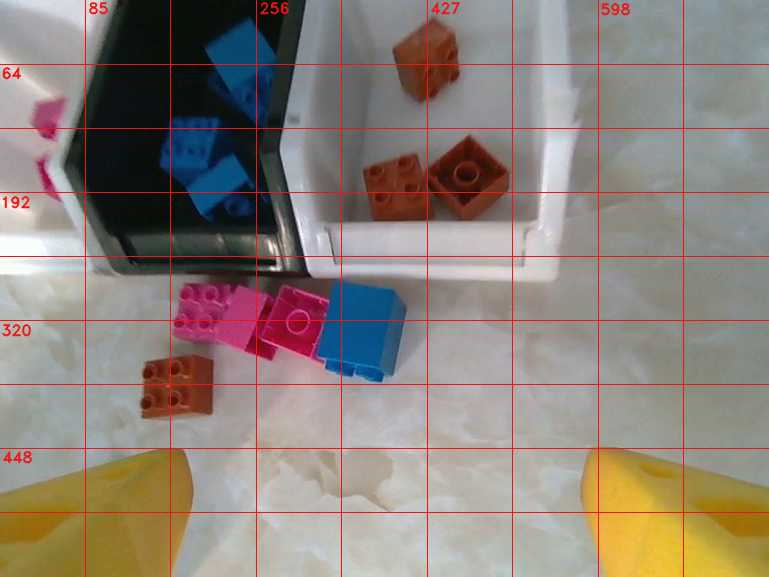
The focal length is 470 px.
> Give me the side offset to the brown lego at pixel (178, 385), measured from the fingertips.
0.111 m to the left.
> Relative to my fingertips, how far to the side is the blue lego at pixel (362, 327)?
0.011 m to the left.
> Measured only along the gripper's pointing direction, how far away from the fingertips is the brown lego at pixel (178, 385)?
0.138 m.
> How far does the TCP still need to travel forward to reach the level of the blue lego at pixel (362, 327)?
0.127 m.
